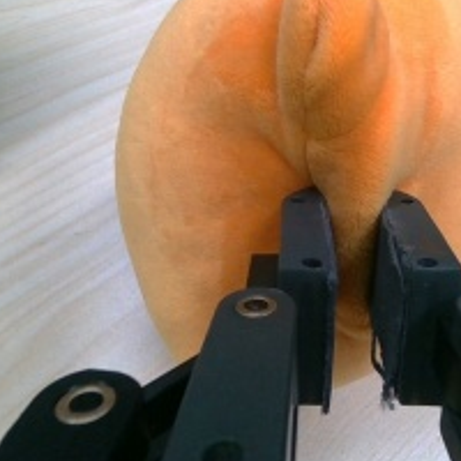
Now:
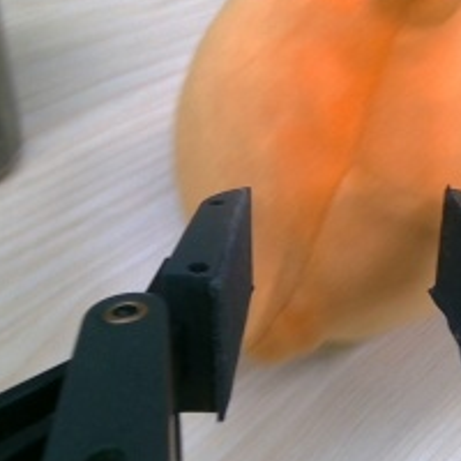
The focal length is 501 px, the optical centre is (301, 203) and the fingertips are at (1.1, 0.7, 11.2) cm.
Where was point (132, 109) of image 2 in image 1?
[99, 119]
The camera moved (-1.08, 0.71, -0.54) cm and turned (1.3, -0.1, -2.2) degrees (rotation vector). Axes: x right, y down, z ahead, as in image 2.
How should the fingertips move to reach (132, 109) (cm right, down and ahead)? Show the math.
In image 1: (99, 119)
Lens distortion: small
Without the rotation = (99, 119) rotated by (-1.3, 0.1, 2.2) degrees = (104, 123)
Disparity in x = 104 − 132 = -28 px
Pixels from centre = 104 − 301 = -197 px
Depth = (focal length × move right − pixels from centre × move ahead) ÷ disparity = (501 × (-1.08) − (-197) × (-0.54)) ÷ (-28) = (-541.08 − 106.38) ÷ (-28) = -647.46 ÷ (-28) = 23.1 cm
Right of the camera = (x − centre x) × depth ÷ focal length = (132 − 301) × 23.1 ÷ 501 = -7.8 cm
Down from the camera = (y − centre y) × depth ÷ focal length = (109 − 203) × 23.1 ÷ 501 = -4.3 cm
Offset = (right, down, depth) − fingertips = (-7.8, -4.3, 23.1) − (1.1, 0.7, 11.2) = (-8.9, -5.0, 11.9) cm
Between the fingers? no
